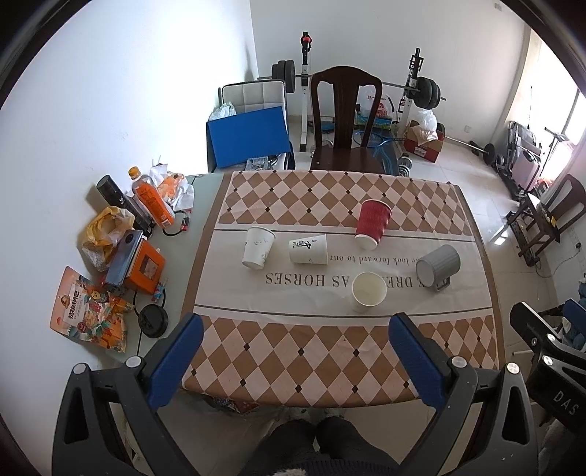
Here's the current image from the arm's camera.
Checking: how far is the orange bottle at (148, 196) from my camera right now (centimeters)? Answer: 51.9 cm
Which is closer to the camera if you compare the grey mug at (438, 264) and the red ribbed cup at (372, 223)? Answer: the grey mug
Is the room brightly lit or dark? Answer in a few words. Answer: Brightly lit
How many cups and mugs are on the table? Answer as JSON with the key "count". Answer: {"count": 5}
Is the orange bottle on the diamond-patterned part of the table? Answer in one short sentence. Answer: No, it is off to the left of the pattern.
